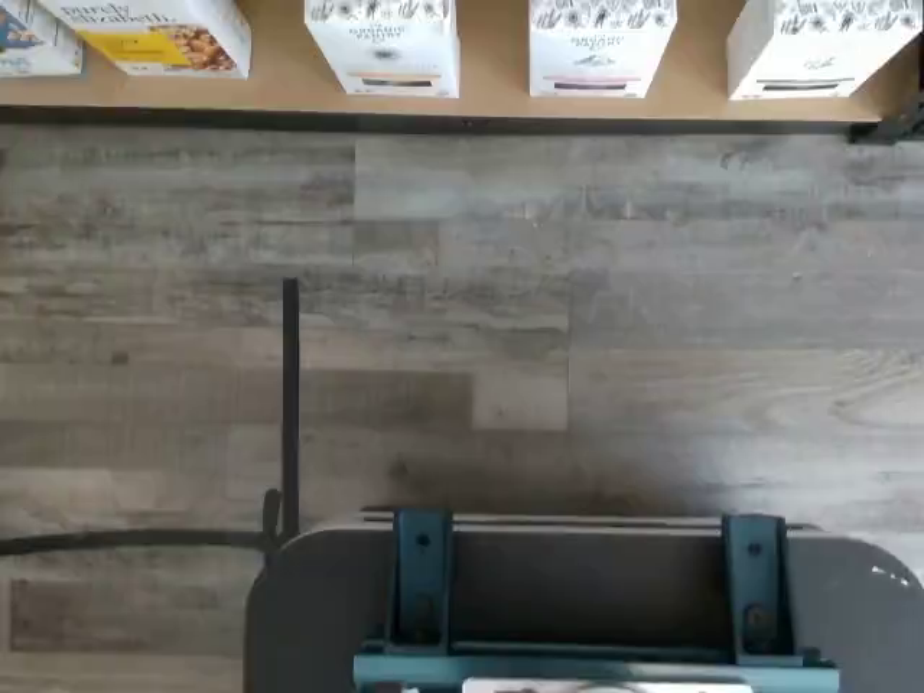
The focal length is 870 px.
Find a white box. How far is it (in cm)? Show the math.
Position in the image: (384, 39)
Edge pixels: (321, 49), (458, 49)
Span in the image = 458 − 321 = 137 px
Physical span ≈ 12.6 cm
Depth = focal length × physical span / span in the image = 870 × 12.6 / 137 = 80.0 cm
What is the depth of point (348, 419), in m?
0.981
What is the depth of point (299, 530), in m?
0.977
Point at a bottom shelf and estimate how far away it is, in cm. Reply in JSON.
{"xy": [491, 90], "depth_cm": 91.4}
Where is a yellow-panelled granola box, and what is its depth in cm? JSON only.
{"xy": [152, 32], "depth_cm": 81.2}
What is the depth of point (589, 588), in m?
0.637
